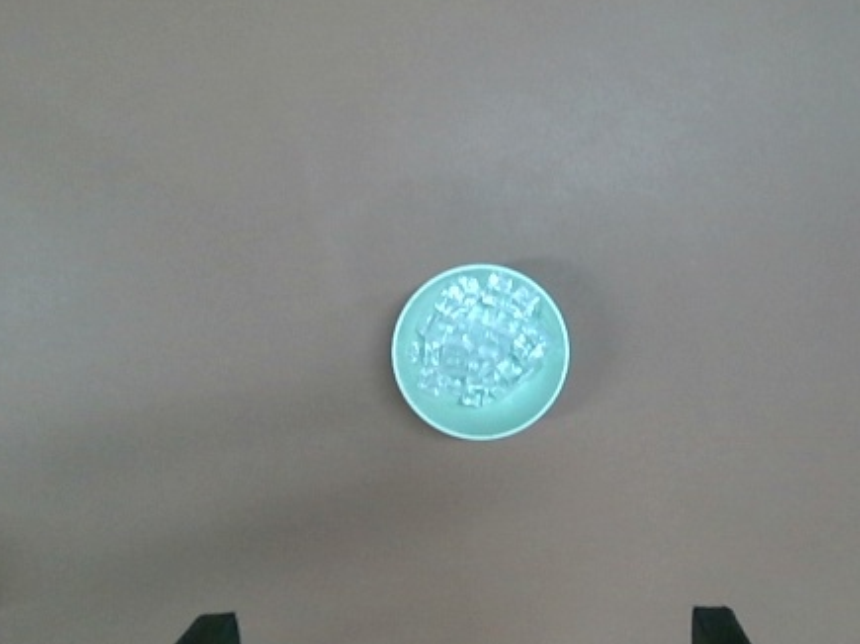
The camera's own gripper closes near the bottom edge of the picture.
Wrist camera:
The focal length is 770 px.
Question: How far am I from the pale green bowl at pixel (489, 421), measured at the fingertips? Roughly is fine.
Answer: 17 in

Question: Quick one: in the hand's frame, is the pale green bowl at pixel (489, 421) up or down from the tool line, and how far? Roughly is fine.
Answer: 2 in down

